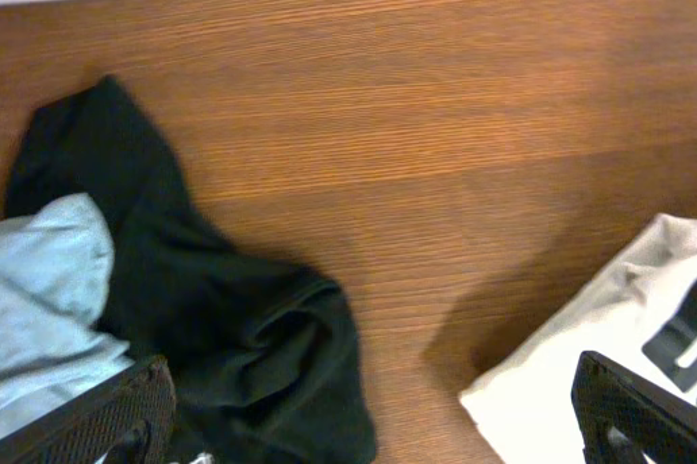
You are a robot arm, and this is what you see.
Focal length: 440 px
[INFO] forward gap from the jaw tips along the gripper's pointing direction to the light blue garment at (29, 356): 0.11 m
[INFO] lateral gap from the jaws to the light blue garment: Left: 0.19 m
